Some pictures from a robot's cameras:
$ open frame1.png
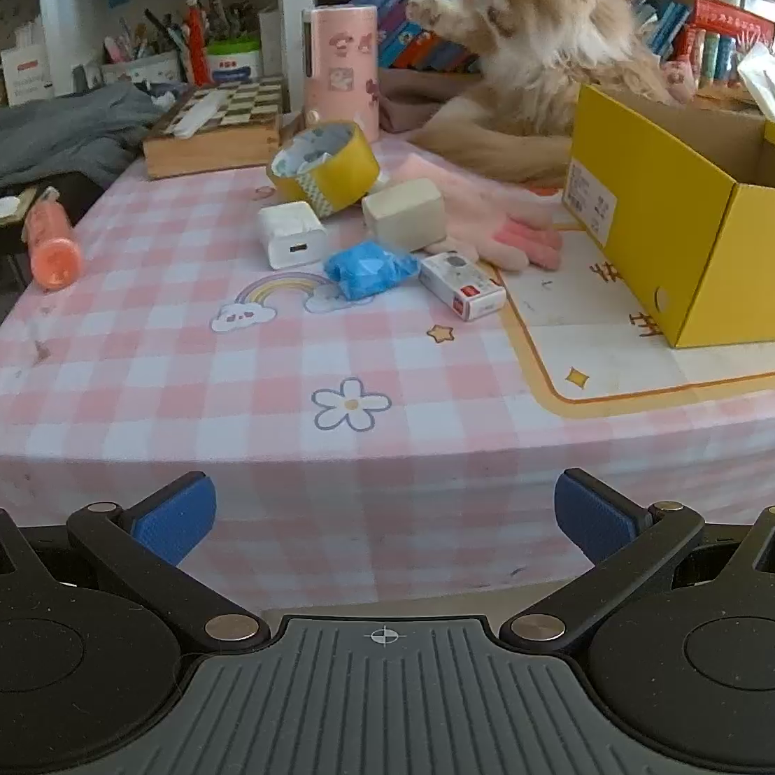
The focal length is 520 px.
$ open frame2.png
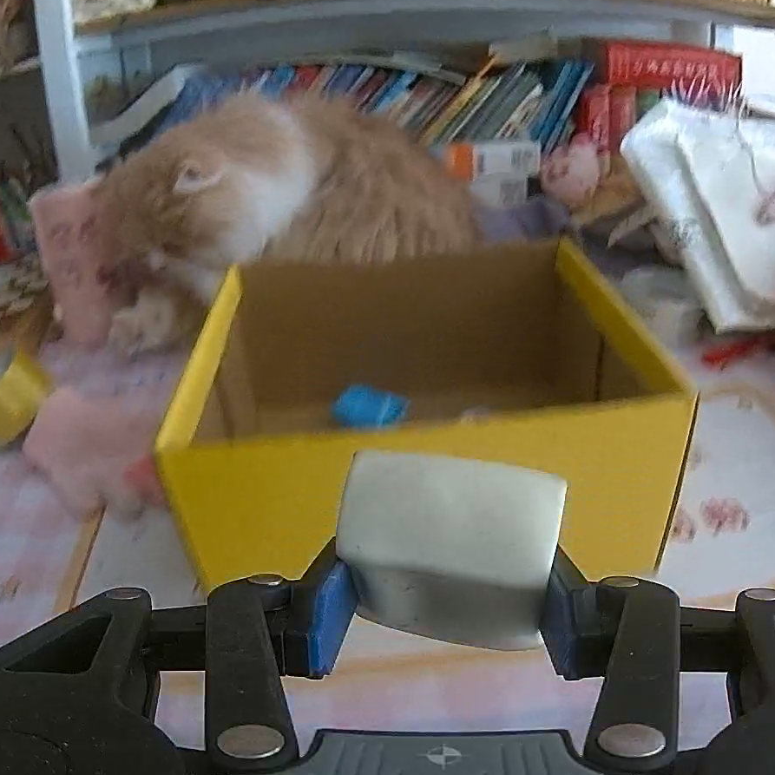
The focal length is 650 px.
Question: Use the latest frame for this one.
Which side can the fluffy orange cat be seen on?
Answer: Left

